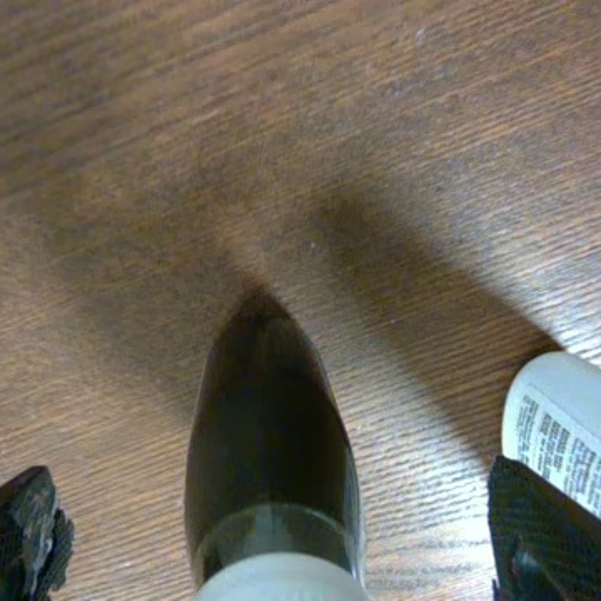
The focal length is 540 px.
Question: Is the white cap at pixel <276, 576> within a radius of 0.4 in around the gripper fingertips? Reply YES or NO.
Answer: NO

